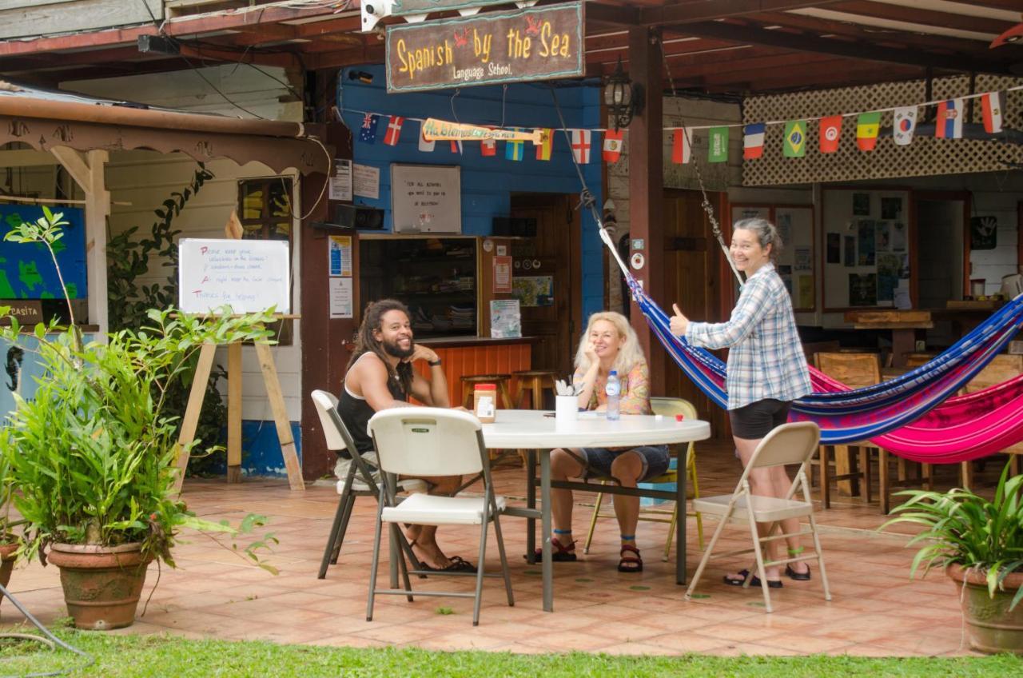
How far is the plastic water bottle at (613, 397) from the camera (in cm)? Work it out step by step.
Endpoints: (613, 369), (613, 420)
True span ~ 20.8 cm
Apparent span = 420 - 369 = 51 px
Focal length ~ 1430 px
Depth = focal length * true span / apparent span = 1430 * 20.8 / 51 = 583.2 cm
